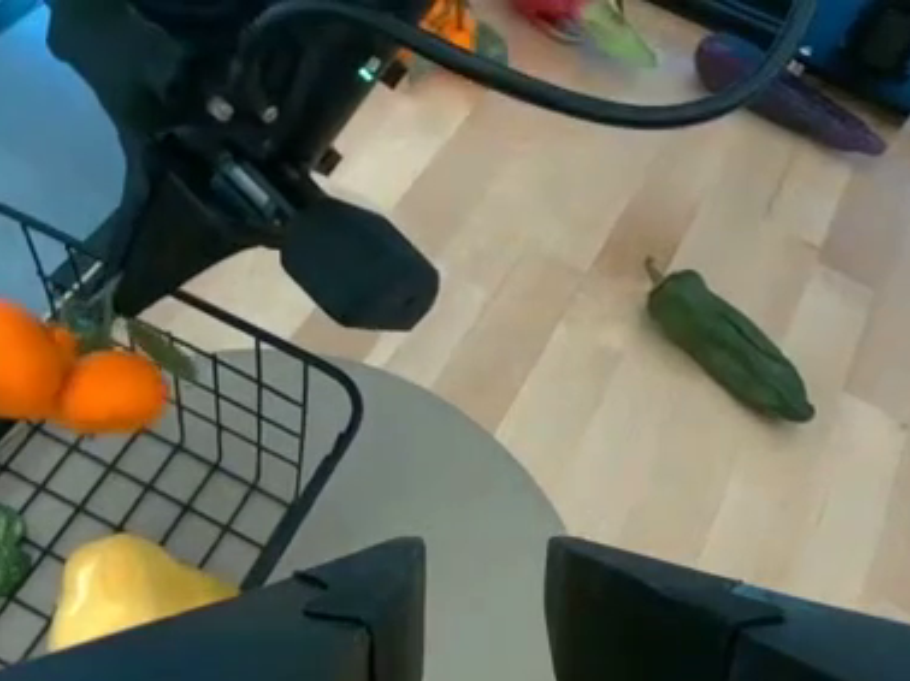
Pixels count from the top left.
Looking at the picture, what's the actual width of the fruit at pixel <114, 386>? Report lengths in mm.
Roughly 40 mm
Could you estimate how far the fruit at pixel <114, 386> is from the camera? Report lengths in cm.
Roughly 31.3 cm
